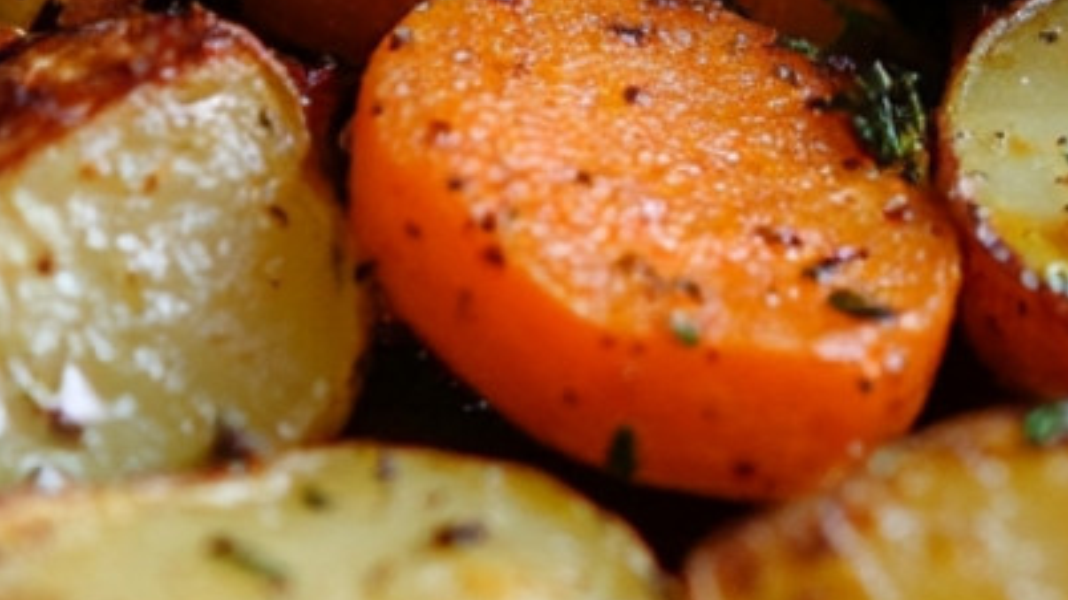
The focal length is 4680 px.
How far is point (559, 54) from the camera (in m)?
0.298
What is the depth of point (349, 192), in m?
0.289
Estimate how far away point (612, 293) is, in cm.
28.0
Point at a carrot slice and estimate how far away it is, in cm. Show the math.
Pixel: (646, 232)
Edges: (373, 59), (920, 396)
Apparent size = sqrt((920 - 373)^2 + (396 - 59)^2) = 642 px
Real size ≈ 3.9 cm
Distance from the camera = focal length * real size / apparent size = 4680 * 3.9 / 642 = 28.4 cm
